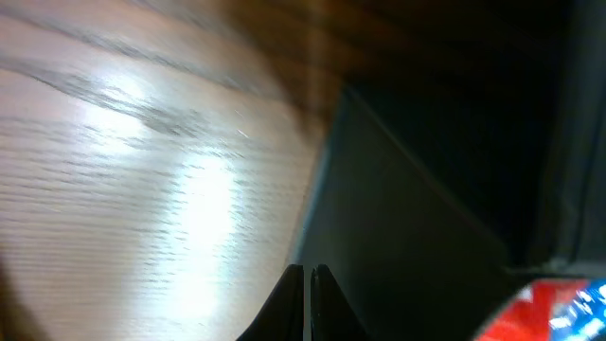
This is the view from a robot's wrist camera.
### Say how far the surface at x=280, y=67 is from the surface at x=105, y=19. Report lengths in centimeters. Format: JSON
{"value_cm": 5}

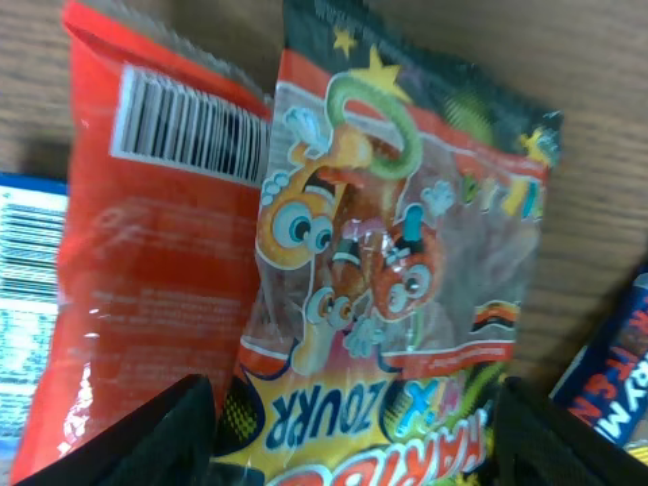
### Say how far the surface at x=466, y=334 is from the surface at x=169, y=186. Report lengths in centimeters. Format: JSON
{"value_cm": 9}

